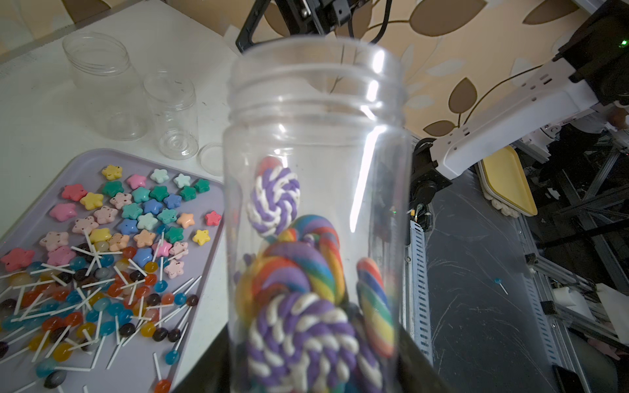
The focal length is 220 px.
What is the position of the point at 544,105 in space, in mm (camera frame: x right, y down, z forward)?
(302, -111, 287)

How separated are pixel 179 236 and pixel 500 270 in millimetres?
735

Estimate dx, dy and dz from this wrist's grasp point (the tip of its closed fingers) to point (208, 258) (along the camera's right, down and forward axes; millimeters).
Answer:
(-157, 37, 232)

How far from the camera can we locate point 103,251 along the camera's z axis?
0.277 meters

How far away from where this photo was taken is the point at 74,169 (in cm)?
31.2

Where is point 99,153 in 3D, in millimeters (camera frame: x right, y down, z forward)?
(-326, -60, 333)

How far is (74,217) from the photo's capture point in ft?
0.945

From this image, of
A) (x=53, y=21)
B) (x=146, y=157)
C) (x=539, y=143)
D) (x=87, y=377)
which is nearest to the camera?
(x=87, y=377)

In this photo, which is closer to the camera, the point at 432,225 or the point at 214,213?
the point at 214,213

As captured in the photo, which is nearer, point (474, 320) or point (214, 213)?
point (214, 213)

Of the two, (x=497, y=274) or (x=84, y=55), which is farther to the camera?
(x=497, y=274)

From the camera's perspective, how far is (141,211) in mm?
314

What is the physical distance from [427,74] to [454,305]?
1.779 ft

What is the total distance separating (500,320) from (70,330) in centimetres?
73.7

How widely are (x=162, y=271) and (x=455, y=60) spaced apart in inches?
29.55

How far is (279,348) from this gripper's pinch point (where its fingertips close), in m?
0.043

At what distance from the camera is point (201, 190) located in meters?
0.360

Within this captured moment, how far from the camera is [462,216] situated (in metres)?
0.615

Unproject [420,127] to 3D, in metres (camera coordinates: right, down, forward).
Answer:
(0.345, -0.209, 0.716)

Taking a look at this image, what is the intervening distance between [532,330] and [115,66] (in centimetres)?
92.1

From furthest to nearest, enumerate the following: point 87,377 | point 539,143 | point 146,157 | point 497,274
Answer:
point 539,143 > point 497,274 > point 146,157 > point 87,377

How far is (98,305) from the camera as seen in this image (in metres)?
0.252

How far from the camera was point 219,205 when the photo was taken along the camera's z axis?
0.370 m

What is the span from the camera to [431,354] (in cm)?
39.1

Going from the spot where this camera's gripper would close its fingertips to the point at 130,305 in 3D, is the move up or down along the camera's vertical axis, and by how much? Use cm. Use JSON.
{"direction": "down", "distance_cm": 7.1}

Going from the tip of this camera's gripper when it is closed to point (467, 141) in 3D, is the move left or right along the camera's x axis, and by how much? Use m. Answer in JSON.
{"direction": "right", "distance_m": 0.250}

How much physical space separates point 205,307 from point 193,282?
0.119ft
